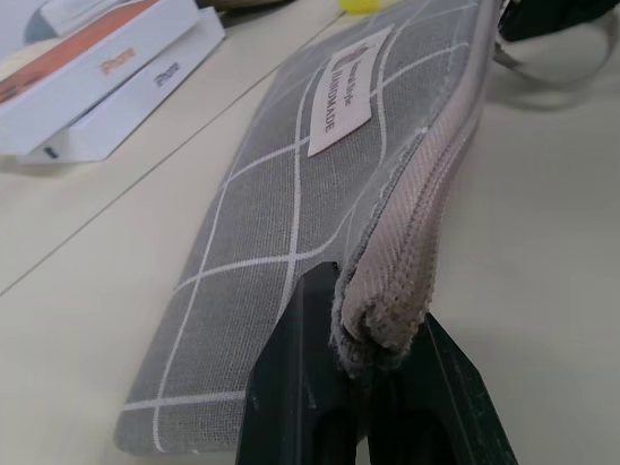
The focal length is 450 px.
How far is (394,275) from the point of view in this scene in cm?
6.5

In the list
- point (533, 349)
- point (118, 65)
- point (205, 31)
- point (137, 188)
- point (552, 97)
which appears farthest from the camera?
point (205, 31)

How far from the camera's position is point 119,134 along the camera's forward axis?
1.005ft

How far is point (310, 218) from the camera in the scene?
12.3 centimetres

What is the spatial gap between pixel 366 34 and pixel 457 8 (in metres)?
0.04

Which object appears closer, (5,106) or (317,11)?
(5,106)

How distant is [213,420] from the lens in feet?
0.34

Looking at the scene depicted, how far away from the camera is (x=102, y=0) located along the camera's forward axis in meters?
0.39

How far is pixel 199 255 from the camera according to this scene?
0.15m

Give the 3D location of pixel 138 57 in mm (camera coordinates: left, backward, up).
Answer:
(122, -315, 125)

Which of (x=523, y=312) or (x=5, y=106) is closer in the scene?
(x=523, y=312)

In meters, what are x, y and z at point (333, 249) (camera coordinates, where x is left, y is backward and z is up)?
(-0.006, -0.111, -0.004)

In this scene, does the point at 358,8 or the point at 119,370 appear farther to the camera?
the point at 358,8

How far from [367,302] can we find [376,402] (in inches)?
0.58

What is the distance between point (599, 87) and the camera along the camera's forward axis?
171mm

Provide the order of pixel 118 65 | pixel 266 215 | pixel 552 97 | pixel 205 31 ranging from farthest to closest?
pixel 205 31 → pixel 118 65 → pixel 552 97 → pixel 266 215

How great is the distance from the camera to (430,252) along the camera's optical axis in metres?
0.07

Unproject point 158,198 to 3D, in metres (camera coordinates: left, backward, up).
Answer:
(0.080, -0.235, 0.018)

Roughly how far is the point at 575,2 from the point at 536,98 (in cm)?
3.8

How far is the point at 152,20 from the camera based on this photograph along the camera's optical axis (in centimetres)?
32.2

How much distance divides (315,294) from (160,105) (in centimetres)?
30.5

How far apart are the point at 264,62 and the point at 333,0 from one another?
106mm
